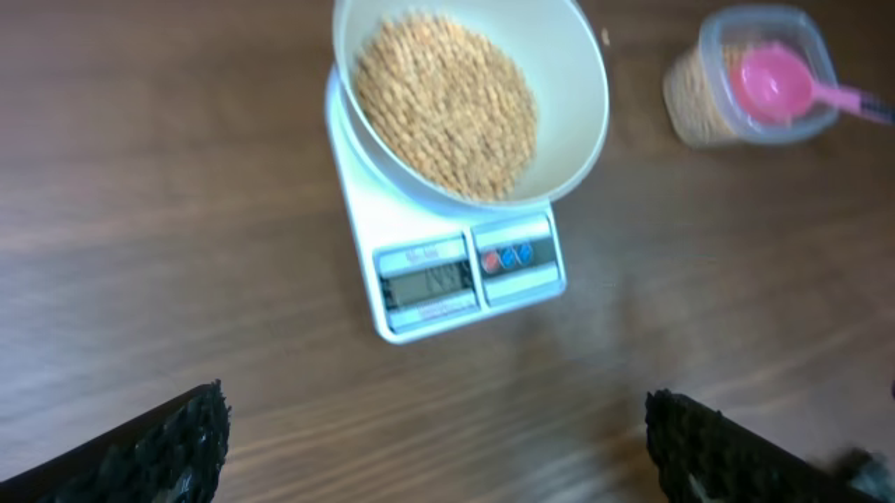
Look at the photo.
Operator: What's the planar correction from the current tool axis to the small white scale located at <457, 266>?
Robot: right 0.006 metres; down 0.075 metres
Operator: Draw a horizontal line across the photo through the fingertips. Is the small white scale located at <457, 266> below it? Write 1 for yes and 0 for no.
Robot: 0
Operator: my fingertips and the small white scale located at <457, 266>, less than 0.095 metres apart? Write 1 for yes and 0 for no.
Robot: 0
